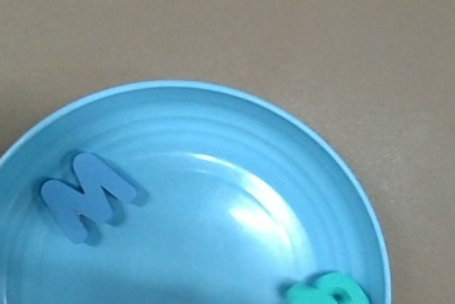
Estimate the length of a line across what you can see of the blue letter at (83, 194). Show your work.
Physical size ≈ 3.3 cm
Opposite edges: (57, 218), (112, 170)
Size in pixels = √((112 - 57)² + (218 - 170)²) = 73 px
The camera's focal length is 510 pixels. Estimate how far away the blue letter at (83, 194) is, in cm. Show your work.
Distance = focal length · physical size / size in pixels = 510 · 3.3 / 73 = 23.1 cm
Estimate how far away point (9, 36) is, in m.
0.234
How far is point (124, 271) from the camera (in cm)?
24.5
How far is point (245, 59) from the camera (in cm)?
24.7
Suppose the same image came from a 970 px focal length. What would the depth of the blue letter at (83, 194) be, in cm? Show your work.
Distance = focal length · physical size / size in pixels = 970 · 3.3 / 73 = 43.8 cm
